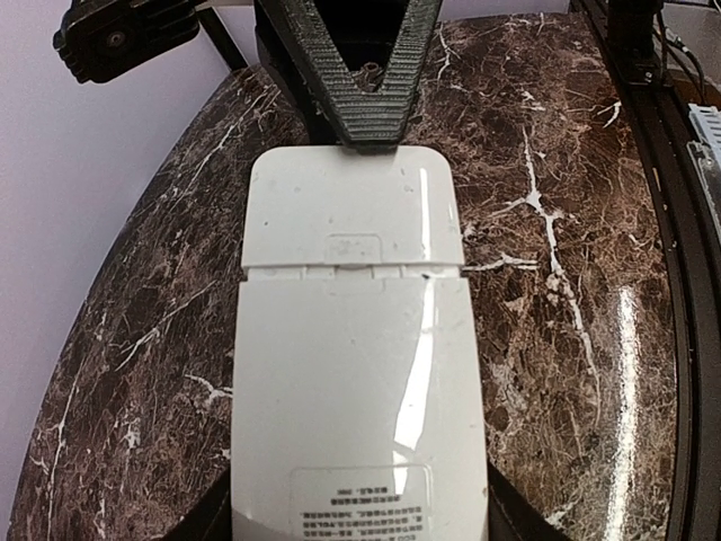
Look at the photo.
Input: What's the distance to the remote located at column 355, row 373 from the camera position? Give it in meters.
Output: 0.080
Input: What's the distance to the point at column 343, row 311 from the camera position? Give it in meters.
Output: 0.086
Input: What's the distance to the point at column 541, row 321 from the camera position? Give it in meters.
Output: 0.253
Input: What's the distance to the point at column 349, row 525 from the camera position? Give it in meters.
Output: 0.065
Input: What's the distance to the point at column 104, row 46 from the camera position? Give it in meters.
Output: 0.109
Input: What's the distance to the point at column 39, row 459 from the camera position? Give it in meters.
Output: 0.363
